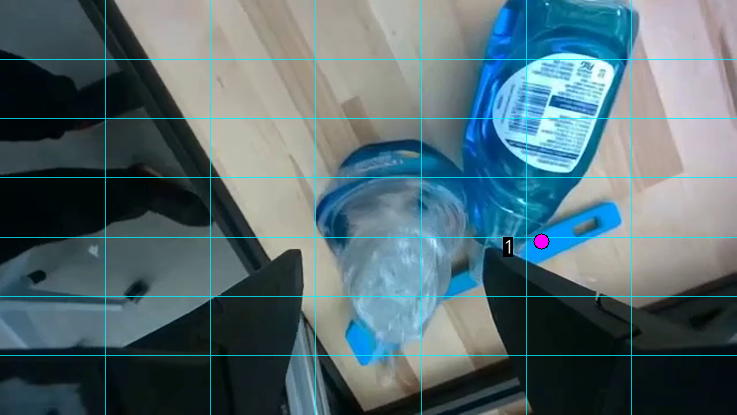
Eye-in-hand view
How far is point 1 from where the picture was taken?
25.0 cm
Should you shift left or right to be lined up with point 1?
right
